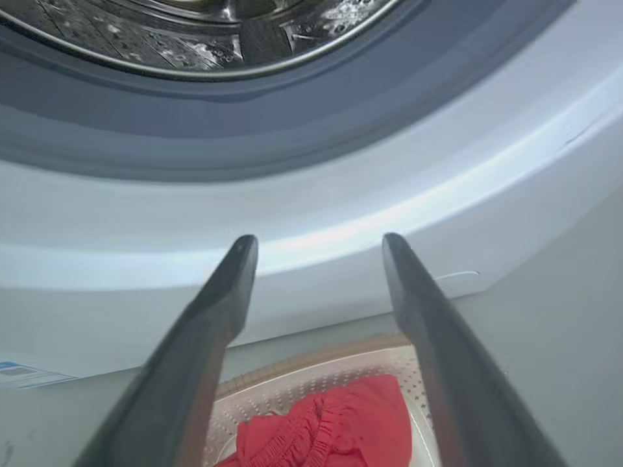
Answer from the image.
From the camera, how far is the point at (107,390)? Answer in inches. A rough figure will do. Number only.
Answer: 16
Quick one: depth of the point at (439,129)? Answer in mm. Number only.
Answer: 183
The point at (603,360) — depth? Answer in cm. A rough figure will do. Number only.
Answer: 41
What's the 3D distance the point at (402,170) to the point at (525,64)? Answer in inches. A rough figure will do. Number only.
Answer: 3
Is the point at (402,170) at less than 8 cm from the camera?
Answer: Nope.
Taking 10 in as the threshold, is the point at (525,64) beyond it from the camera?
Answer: Nope.
